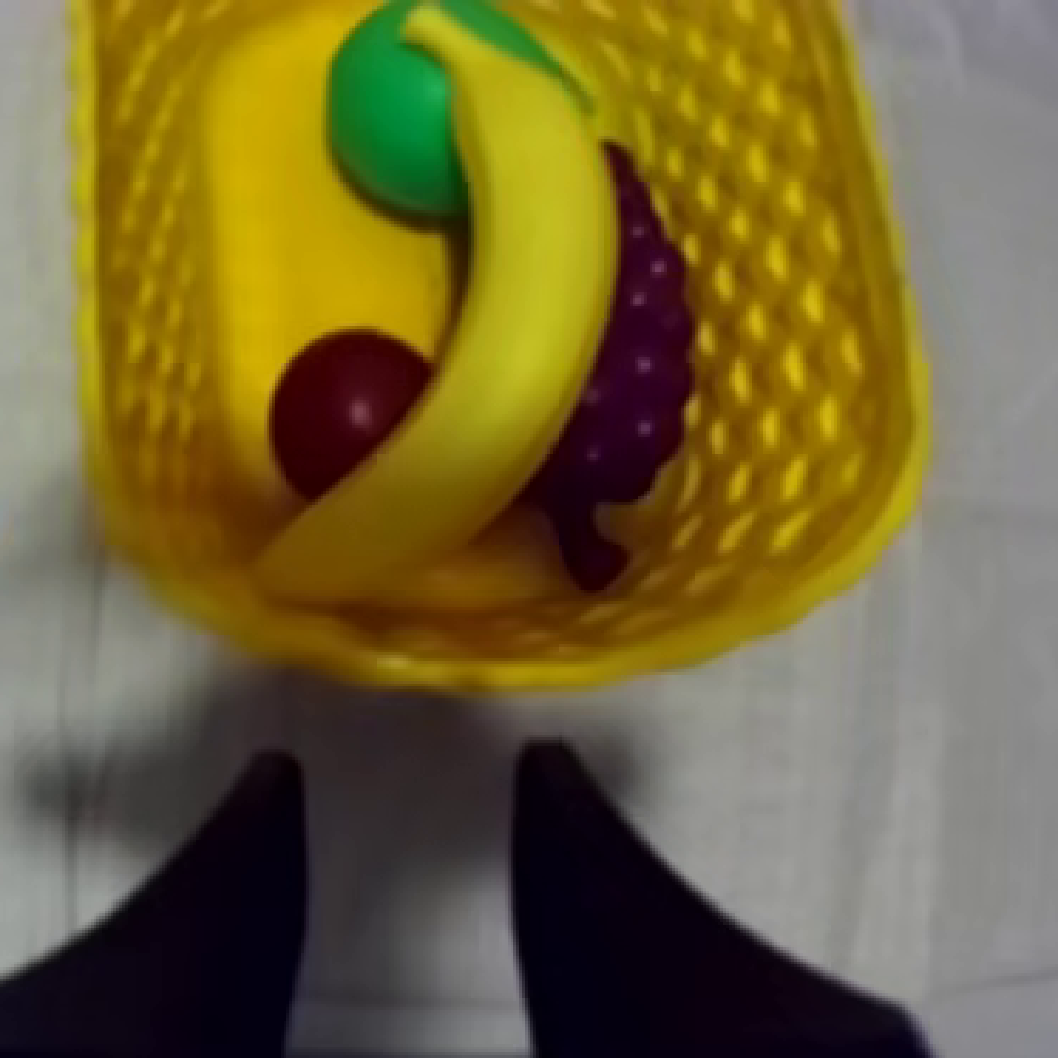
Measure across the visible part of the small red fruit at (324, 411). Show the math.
Actual size ≈ 4.3 cm
Opposite edges: (276, 461), (396, 340)
Apparent size = √((396 - 276)² + (461 - 340)²) = 170 px
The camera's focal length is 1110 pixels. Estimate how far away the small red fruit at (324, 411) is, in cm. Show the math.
Depth = focal length · actual size / apparent size = 1110 · 4.3 / 170 = 28.1 cm
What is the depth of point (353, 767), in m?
0.302
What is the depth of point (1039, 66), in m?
0.363
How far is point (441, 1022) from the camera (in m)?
0.299
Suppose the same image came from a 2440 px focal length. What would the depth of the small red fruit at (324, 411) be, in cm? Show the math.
Depth = focal length · actual size / apparent size = 2440 · 4.3 / 170 = 61.7 cm
